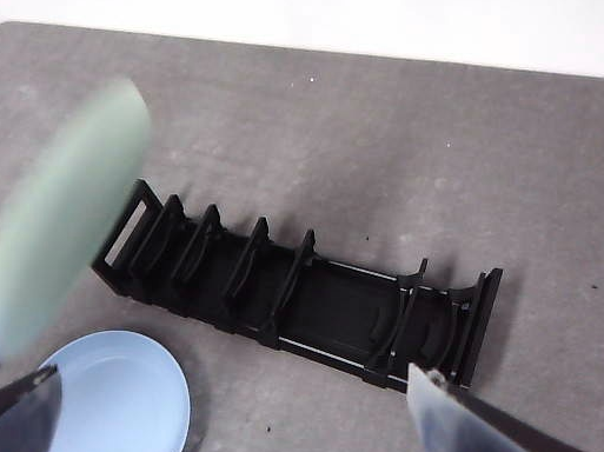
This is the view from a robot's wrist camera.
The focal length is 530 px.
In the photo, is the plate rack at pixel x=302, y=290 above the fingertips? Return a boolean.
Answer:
true
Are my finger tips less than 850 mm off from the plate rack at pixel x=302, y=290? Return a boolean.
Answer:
true
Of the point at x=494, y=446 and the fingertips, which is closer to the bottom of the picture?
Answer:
the point at x=494, y=446
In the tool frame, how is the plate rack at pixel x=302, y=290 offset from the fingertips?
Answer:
62 mm to the right, 150 mm down, 419 mm forward
